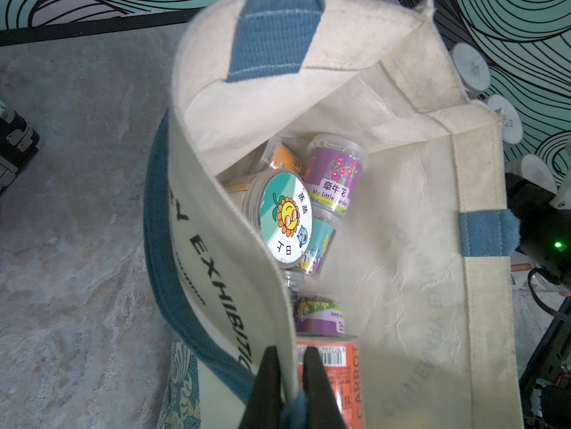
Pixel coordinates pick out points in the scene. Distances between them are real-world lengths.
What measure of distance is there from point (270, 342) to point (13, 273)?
28.1 centimetres

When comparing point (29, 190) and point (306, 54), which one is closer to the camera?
point (306, 54)

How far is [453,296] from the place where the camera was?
228mm

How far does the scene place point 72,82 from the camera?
28.3 centimetres

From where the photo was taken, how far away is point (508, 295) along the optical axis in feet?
0.67

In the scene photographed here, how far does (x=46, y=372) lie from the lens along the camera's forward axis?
0.704 ft

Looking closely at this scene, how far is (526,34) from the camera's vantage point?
1.496 feet

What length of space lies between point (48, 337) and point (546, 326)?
0.74m

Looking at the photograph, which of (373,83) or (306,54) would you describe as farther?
(373,83)

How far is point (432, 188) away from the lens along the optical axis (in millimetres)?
232

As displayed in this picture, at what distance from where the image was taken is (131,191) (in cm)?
27.2

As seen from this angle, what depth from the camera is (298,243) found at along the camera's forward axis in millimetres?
250

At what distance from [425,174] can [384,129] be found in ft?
0.19

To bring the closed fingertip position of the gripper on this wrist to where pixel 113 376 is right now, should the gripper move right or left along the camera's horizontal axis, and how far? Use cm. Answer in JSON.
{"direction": "left", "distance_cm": 16.5}

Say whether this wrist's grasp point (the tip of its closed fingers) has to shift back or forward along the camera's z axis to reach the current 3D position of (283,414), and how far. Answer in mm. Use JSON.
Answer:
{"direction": "back", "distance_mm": 26}

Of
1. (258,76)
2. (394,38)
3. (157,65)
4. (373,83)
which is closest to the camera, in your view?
(258,76)

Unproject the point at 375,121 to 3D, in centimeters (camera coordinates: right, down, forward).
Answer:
(8.5, -8.1, 22.5)

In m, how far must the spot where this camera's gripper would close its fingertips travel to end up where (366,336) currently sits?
0.21

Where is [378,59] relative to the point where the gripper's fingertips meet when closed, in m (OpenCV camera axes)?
(0.054, -0.139, 0.050)

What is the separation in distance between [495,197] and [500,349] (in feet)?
0.41

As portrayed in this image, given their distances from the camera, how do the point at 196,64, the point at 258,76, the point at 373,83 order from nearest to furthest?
the point at 196,64 → the point at 258,76 → the point at 373,83

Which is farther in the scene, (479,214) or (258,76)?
(479,214)

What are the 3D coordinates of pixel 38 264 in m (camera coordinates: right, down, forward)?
(-0.236, 0.045, 0.232)

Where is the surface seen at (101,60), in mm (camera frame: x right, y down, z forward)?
(-226, -177, 300)

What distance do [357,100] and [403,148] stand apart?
0.256ft

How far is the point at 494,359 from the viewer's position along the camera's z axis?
0.21 meters

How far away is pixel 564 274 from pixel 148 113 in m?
0.49
